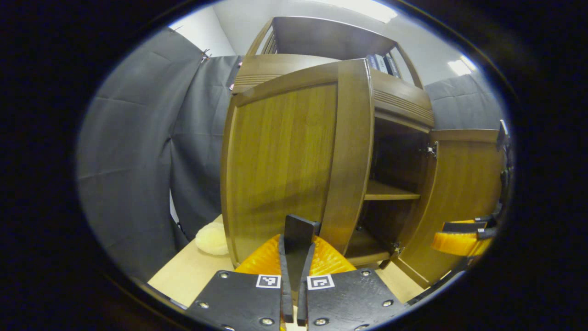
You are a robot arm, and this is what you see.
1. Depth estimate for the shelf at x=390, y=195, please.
13.2 in
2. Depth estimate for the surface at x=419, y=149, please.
13.4 in
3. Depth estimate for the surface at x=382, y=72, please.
10.9 in
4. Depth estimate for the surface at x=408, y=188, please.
15.4 in
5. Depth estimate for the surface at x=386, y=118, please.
11.9 in
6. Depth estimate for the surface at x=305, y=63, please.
11.2 in
